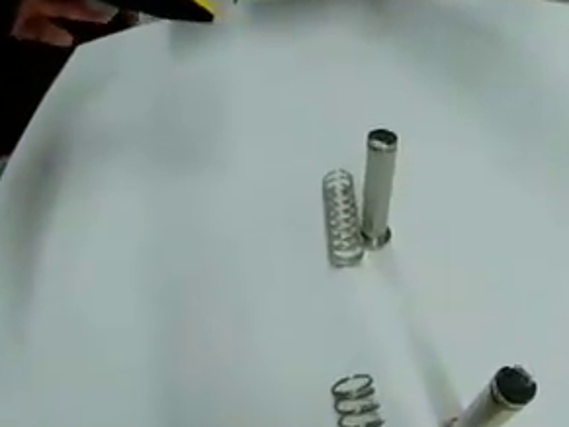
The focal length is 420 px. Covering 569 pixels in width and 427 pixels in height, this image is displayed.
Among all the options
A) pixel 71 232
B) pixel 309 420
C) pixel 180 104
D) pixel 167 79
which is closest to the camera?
pixel 309 420

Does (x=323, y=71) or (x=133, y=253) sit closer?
(x=133, y=253)

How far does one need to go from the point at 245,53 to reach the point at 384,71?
13.2cm

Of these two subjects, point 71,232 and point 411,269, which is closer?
point 411,269

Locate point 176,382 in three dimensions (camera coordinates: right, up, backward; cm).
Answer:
(-4.3, -6.4, -14.8)

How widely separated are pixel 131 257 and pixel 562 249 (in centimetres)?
21.6

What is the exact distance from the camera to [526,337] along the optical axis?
142mm

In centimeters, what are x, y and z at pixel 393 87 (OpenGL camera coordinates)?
(8.0, 9.7, -29.7)

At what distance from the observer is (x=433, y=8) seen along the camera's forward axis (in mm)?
454

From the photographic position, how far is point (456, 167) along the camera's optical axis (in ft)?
0.73

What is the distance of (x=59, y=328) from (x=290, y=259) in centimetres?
11.6

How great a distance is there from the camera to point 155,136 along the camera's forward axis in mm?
278

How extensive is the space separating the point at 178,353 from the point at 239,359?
0.03 meters

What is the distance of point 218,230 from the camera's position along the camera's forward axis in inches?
8.05

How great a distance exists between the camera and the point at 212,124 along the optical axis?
10.96 inches

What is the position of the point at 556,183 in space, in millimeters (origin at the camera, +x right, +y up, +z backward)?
(159, 23, -208)

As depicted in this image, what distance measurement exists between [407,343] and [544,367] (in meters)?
0.06

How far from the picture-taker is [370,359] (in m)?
0.15

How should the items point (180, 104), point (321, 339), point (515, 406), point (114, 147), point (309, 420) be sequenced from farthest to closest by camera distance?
point (180, 104) → point (114, 147) → point (321, 339) → point (309, 420) → point (515, 406)

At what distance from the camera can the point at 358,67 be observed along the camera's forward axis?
0.33 metres

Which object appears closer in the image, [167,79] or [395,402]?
[395,402]

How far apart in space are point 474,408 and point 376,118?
20.6 centimetres

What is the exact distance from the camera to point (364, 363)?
0.478ft
